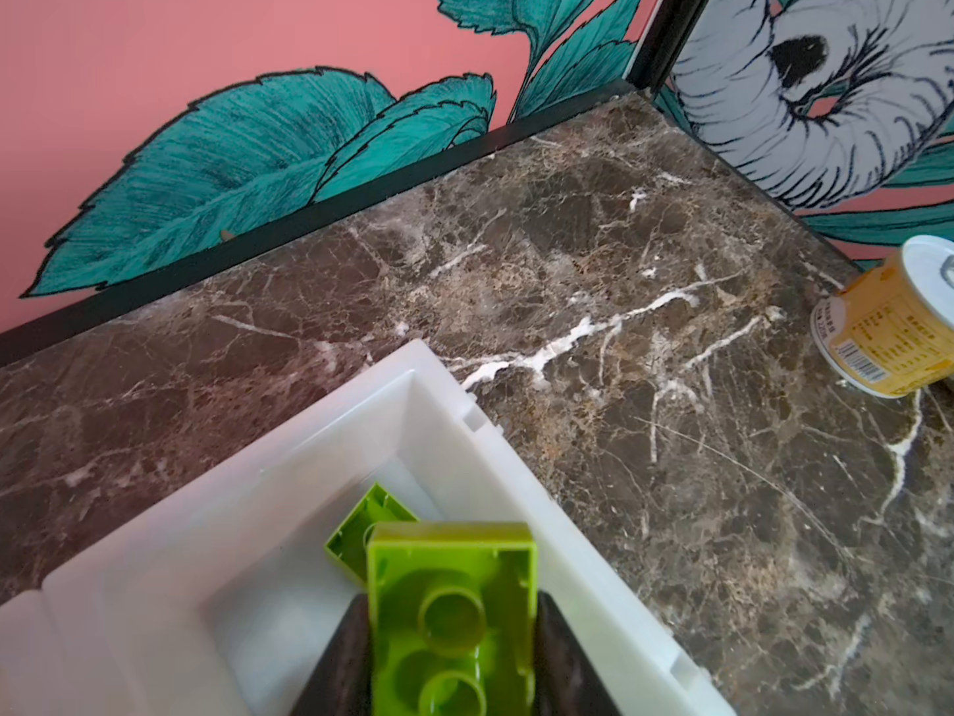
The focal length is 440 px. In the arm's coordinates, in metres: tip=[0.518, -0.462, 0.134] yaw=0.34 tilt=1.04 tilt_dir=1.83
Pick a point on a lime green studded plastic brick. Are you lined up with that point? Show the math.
Lime green studded plastic brick: at (451, 666)
Where the gripper would land, going straight down: (446, 620)
Offset right in the image ≈ 0.000 m
Offset up in the image ≈ -0.007 m
Image right, in the arm's axes = (cos(yaw), sin(yaw)) = (cos(0.34), sin(0.34)) = (0.943, 0.333)
Image up, in the arm's axes = (-sin(yaw), cos(yaw)) = (-0.333, 0.943)
Move = offset right × image right + offset up × image up = 0.000 × (0.943, 0.333) + (-0.007) × (-0.333, 0.943) = (0.002, -0.007) m
Target = tip + move = (0.518, -0.462) + (0.002, -0.007) = (0.520, -0.469) m
Distance to move = √(0.002² + (-0.007)²) = 0.007 m
Lined up (within 0.02 m)? 0.007 < 0.02, so yes
